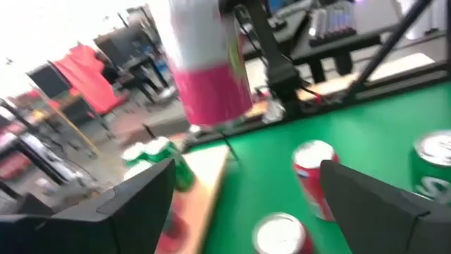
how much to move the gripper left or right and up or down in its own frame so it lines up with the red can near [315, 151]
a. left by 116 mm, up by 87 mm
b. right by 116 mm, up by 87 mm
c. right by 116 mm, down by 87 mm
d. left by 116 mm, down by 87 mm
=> c
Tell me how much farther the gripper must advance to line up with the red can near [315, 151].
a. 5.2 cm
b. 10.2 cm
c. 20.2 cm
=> c
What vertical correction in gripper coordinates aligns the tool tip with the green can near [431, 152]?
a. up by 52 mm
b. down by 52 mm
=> b
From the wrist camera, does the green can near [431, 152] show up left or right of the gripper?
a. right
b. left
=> a
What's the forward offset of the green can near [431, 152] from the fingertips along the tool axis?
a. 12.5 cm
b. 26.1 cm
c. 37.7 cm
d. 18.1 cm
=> a
